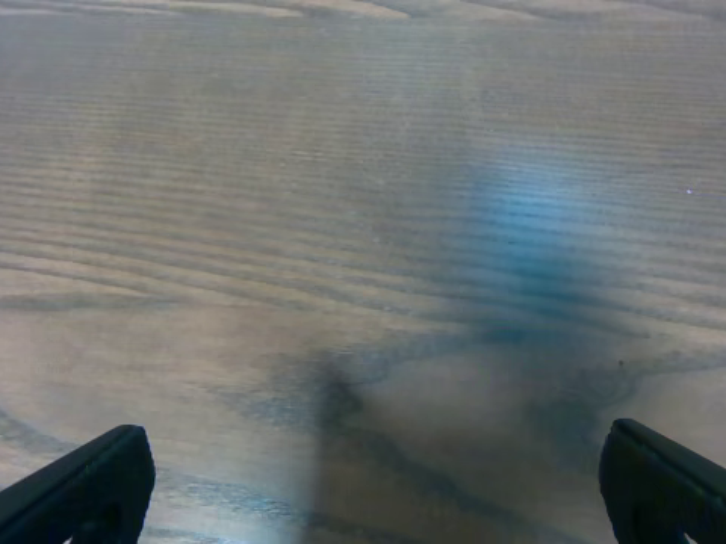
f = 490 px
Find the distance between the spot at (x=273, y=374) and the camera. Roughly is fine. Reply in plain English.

The camera is 192 mm from the spot at (x=273, y=374).

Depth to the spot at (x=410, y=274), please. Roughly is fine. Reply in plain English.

206 mm, roughly.

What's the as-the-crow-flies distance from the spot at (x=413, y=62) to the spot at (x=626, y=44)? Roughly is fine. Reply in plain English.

~110 mm

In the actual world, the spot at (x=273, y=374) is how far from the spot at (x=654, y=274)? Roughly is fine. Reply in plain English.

That's roughly 157 mm.

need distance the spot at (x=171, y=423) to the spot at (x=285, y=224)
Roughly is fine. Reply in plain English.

I'd say 95 mm.

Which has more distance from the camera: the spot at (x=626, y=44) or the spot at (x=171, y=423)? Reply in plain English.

The farther one is the spot at (x=626, y=44).

